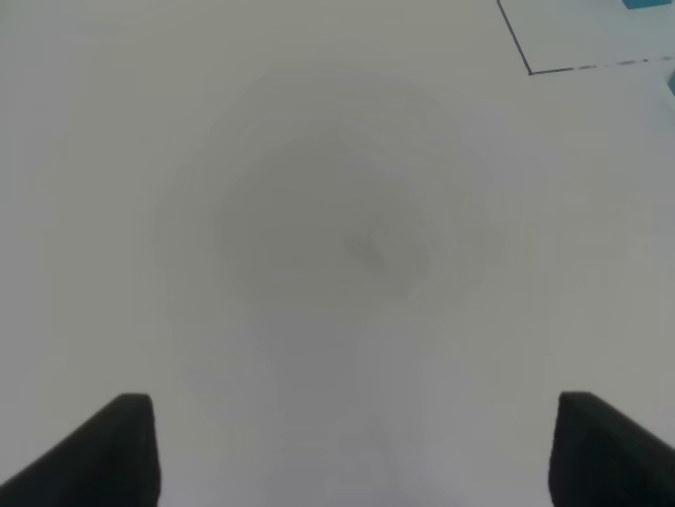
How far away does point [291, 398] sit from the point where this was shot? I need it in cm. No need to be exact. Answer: roughly 37 centimetres
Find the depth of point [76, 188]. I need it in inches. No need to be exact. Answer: roughly 18 inches
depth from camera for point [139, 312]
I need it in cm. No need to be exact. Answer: roughly 39 centimetres
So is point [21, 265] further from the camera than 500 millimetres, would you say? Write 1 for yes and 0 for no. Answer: 0
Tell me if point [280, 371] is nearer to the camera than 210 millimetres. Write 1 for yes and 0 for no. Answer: 0
